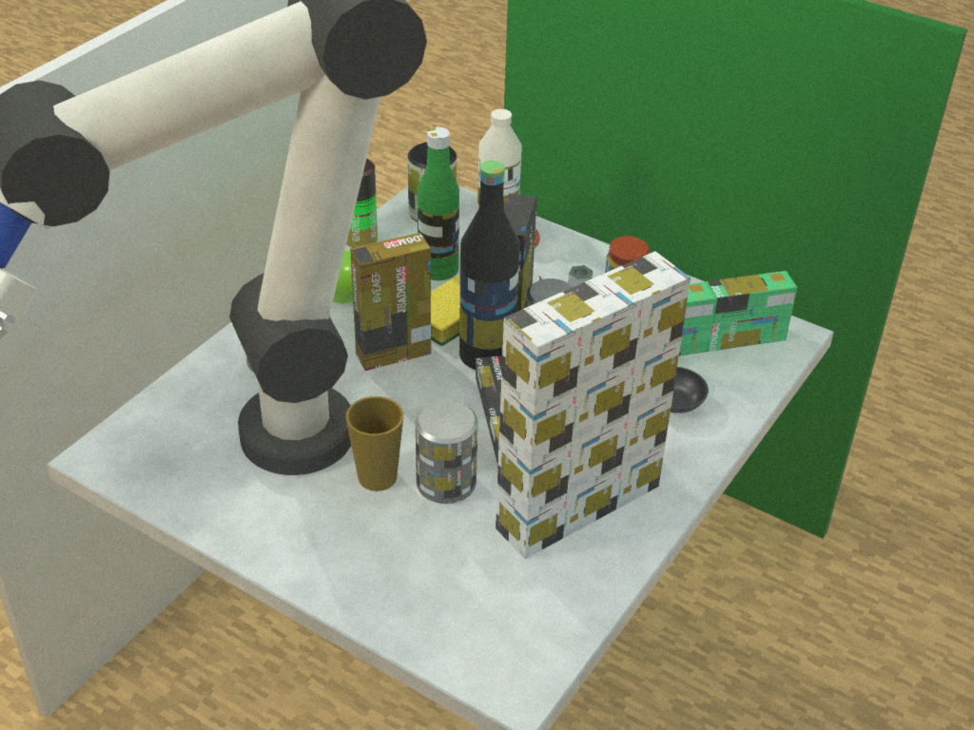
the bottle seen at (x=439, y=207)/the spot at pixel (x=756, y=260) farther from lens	The spot at pixel (x=756, y=260)
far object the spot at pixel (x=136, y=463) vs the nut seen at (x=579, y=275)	The nut seen at (x=579, y=275)
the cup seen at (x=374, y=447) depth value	1.59 meters
